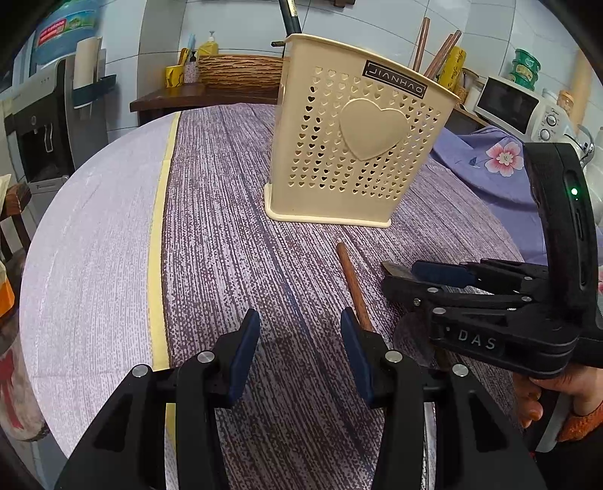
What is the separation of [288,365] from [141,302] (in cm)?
10.4

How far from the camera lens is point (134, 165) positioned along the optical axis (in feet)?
0.745

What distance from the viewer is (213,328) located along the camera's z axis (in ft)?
0.420

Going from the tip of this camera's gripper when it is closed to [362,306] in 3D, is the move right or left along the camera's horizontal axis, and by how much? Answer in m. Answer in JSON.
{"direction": "right", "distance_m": 0.044}

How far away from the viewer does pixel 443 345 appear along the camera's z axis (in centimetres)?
9.2

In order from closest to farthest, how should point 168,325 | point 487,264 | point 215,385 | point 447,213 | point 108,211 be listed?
point 215,385 → point 168,325 → point 487,264 → point 108,211 → point 447,213

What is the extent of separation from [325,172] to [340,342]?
130 mm

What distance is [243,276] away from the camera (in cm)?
15.9

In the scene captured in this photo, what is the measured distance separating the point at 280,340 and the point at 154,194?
0.189 meters

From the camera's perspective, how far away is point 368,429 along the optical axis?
0.101 metres

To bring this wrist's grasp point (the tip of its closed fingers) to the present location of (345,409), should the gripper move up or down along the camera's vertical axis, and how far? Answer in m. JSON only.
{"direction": "down", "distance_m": 0.054}

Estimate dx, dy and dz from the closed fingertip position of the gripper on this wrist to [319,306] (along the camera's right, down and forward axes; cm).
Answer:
(1.2, 0.1, 2.4)

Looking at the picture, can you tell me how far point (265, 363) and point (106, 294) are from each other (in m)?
0.123

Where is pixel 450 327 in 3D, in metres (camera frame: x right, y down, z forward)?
(0.071, 0.035, 0.089)

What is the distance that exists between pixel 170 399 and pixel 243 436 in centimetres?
5.1

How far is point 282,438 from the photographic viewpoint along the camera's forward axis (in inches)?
3.64

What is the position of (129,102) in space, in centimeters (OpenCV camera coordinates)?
(-63.8, -56.0, 53.6)

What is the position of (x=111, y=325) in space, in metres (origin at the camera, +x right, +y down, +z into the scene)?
(-0.123, 0.047, 0.107)

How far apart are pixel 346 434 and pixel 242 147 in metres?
0.341

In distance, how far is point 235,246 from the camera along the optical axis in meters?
0.176

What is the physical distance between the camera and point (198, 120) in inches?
13.59

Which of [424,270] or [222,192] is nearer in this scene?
[424,270]

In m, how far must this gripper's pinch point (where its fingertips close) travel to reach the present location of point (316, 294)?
0.033

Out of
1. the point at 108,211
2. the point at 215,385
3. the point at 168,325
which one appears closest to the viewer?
the point at 215,385

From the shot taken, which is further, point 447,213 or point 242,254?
point 447,213

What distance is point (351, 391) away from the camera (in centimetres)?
11.7

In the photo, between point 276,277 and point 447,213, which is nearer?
point 276,277
